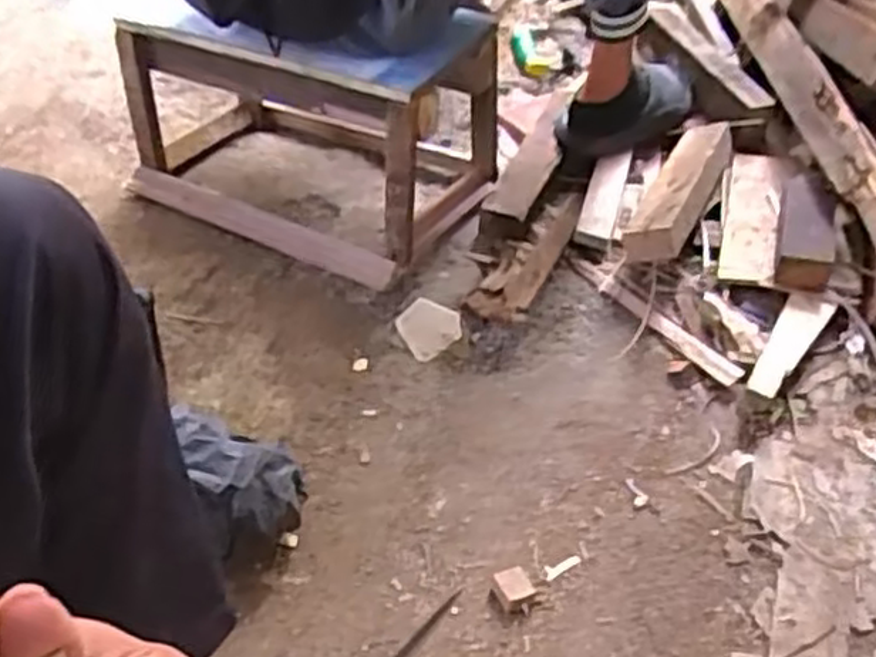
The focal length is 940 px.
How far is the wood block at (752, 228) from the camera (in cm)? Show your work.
Endpoints: (756, 154), (743, 284)
True size ≈ 17.8 cm
Size in the image = √((756 - 743)² + (284 - 154)²) = 131 px
Distance from the camera = focal length · true size / size in the image = 940 · 17.8 / 131 = 127.7 cm
